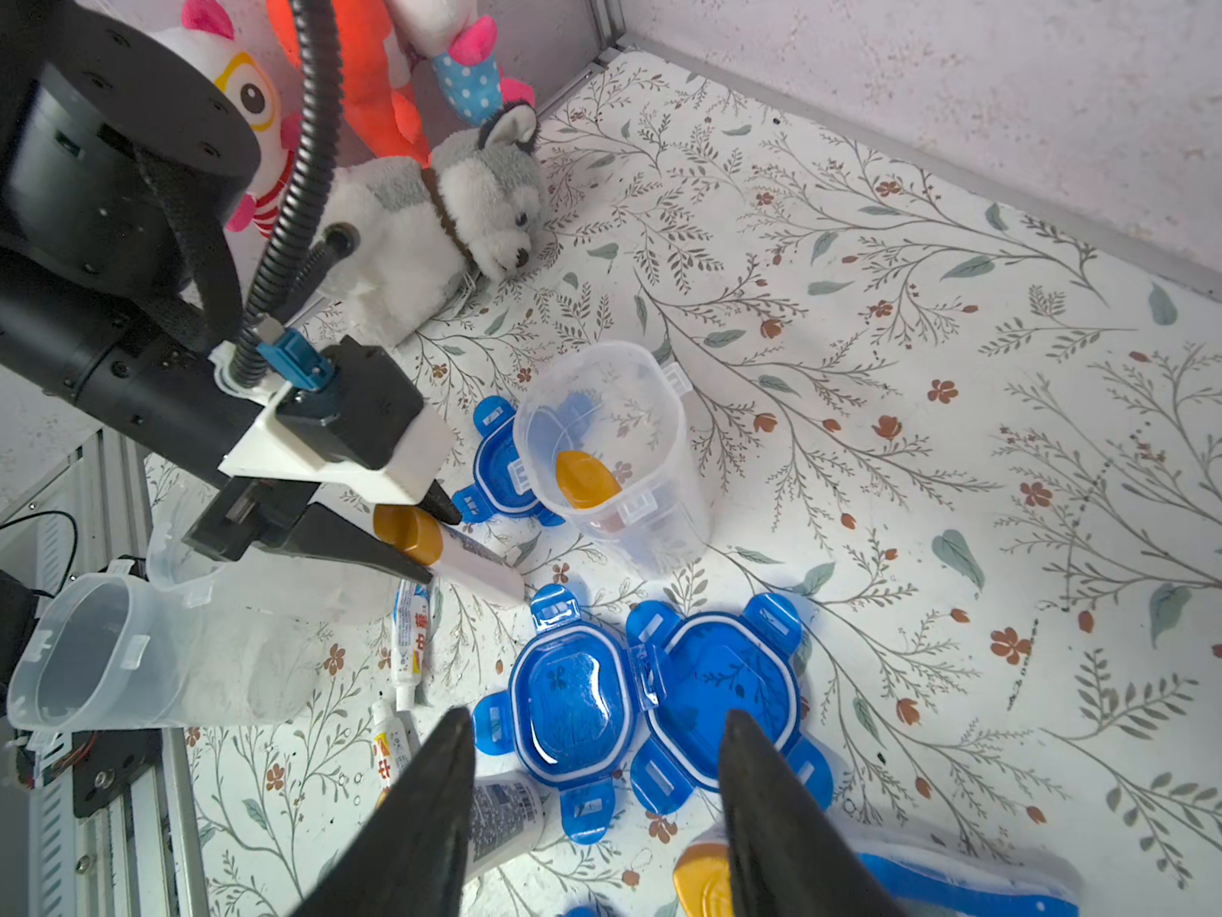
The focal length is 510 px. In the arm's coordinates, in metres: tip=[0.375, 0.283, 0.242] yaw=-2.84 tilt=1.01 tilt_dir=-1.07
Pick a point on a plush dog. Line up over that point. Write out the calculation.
Plush dog: at (457, 215)
Going straight down, the gripper lands at: (720, 757)
Offset right in the picture ≈ -0.176 m
Offset up in the picture ≈ 0.380 m
Picture right, in the arm's axes = (cos(yaw), sin(yaw)) = (cos(-2.84), sin(-2.84)) = (-0.955, -0.297)
Picture up, in the arm's axes = (-sin(yaw), cos(yaw)) = (0.297, -0.955)
Move = offset right × picture right + offset up × picture up = -0.176 × (-0.955, -0.297) + 0.380 × (0.297, -0.955) = (0.281, -0.311) m
New position = tip + move = (0.375, 0.283) + (0.281, -0.311) = (0.656, -0.028) m
Length of the move = √(0.281² + (-0.311)²) = 0.419 m
Lined up before moving (within 0.02 m)? 0.419 ≥ 0.02, so no
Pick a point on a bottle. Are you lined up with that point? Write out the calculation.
Bottle: at (406, 526)
Going straight down, the gripper lands at: (720, 757)
Offset right in the picture ≈ -0.128 m
Offset up in the picture ≈ 0.088 m
Picture right, in the arm's axes = (cos(yaw), sin(yaw)) = (cos(-2.84), sin(-2.84)) = (-0.955, -0.297)
Picture up, in the arm's axes = (-sin(yaw), cos(yaw)) = (0.297, -0.955)
Move = offset right × picture right + offset up × picture up = -0.128 × (-0.955, -0.297) + 0.088 × (0.297, -0.955) = (0.148, -0.046) m
New position = tip + move = (0.375, 0.283) + (0.148, -0.046) = (0.523, 0.237) m
Length of the move = √(0.148² + (-0.046)²) = 0.155 m
Lined up (within 0.02 m)? 0.155 ≥ 0.02, so no
